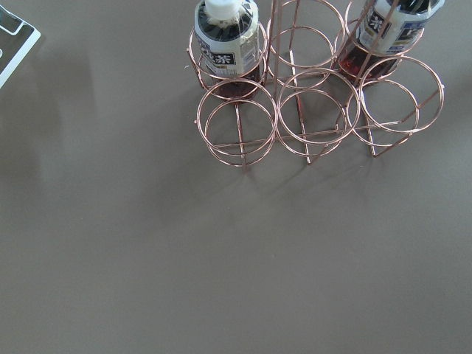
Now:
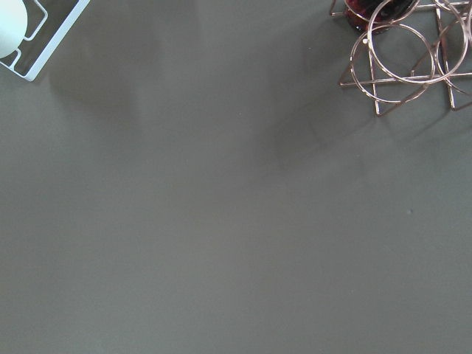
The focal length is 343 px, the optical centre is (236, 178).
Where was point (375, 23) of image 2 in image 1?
[226, 98]
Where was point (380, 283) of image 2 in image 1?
[249, 322]
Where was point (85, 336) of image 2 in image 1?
out of view
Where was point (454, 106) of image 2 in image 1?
[310, 161]
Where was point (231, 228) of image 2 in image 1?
[119, 277]
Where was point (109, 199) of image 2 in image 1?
[14, 254]
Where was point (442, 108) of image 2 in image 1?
[300, 164]
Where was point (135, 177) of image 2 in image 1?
[37, 234]
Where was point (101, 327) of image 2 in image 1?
out of view
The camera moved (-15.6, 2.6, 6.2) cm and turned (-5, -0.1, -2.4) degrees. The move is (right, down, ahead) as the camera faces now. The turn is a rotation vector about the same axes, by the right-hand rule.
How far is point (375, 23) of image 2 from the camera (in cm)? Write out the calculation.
Match in image 1: (226, 98)
Lens distortion: small
Corrected for the turn = (226, 98) rotated by (5, 0.1, 2.4) degrees = (230, 65)
Disparity in x = 230 − 375 = -145 px
Pixels from centre = 230 − 236 = -6 px
Depth = (focal length × move right − pixels from centre × move ahead) / disparity = (343 × (-15.6) − (-6) × 6.2) / (-145) = (-5350.8 − (-37.2)) / (-145) = -5313.6 / (-145) = 36.6 cm
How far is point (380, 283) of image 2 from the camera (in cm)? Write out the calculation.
Match in image 1: (249, 322)
Lens distortion: small
Corrected for the turn = (249, 322) rotated by (5, 0.1, 2.4) degrees = (244, 288)
Disparity in x = 244 − 380 = -136 px
Pixels from centre = 244 − 236 = 8 px
Depth = (focal length × move right − pixels from centre × move ahead) / disparity = (343 × (-15.6) − 8 × 6.2) / (-136) = (-5350.8 − 49.6) / (-136) = -5400.4 / (-136) = 39.7 cm
